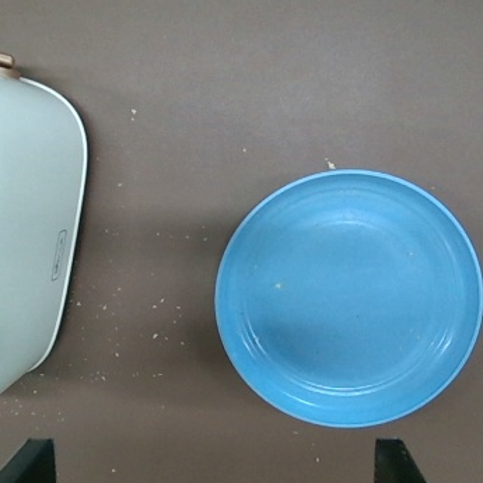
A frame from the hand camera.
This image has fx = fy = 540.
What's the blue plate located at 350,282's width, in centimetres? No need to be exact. About 20cm.
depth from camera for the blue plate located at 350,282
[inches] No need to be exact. Depth: 17in.
